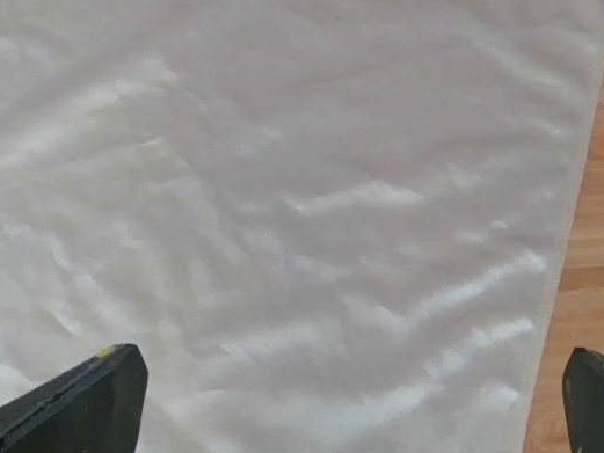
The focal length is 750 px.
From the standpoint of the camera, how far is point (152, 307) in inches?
16.37

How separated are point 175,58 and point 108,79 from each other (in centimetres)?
4.3

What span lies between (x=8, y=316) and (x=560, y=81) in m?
0.38

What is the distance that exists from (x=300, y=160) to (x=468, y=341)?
147mm

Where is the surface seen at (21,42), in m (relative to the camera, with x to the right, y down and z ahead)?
(-0.169, -0.111, 0.477)

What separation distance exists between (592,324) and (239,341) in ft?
0.69

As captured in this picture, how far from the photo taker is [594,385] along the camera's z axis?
126 millimetres

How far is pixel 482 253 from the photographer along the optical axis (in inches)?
17.64

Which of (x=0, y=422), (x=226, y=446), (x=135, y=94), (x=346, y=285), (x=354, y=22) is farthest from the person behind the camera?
(x=354, y=22)

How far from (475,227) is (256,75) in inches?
6.56

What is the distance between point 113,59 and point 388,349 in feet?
0.80

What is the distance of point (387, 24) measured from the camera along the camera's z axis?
51.0 centimetres

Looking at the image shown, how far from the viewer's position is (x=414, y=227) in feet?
1.48

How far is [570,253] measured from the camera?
45.4cm

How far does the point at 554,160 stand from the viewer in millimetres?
480

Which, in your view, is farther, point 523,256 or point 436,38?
point 436,38

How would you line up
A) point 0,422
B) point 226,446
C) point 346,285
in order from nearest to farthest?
point 0,422 < point 226,446 < point 346,285

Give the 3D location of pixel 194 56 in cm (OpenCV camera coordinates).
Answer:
(-6.6, -10.6, 48.5)

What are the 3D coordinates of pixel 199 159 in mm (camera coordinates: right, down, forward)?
(-59, -39, 455)

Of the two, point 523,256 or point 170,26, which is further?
point 170,26

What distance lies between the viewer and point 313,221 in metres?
0.45

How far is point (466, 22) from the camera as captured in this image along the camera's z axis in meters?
0.52

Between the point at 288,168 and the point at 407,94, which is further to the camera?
the point at 407,94
